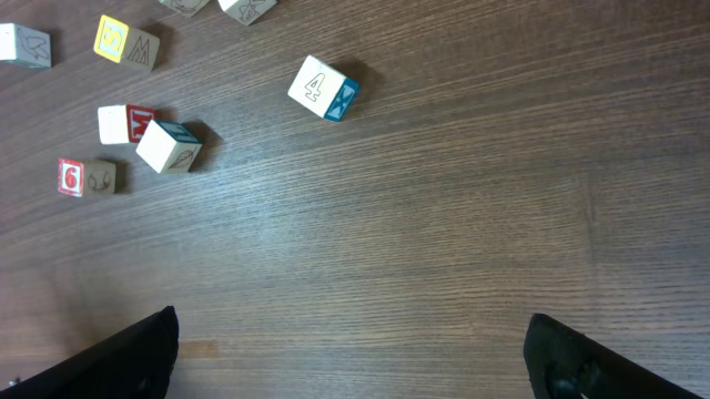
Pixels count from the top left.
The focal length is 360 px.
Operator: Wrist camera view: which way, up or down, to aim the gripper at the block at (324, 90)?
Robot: Shift up, then it points at the block at (324, 90).
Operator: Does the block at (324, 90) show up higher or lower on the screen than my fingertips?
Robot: In the picture, the block at (324, 90) appears higher than the fingertips.
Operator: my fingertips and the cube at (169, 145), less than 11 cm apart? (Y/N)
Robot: N
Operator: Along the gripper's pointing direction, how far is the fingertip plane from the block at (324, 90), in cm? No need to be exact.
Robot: Around 17 cm to go.
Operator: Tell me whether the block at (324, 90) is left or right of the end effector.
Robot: The answer is left.
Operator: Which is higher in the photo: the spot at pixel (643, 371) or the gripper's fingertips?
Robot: In the photo, the gripper's fingertips appear higher than the spot at pixel (643, 371).
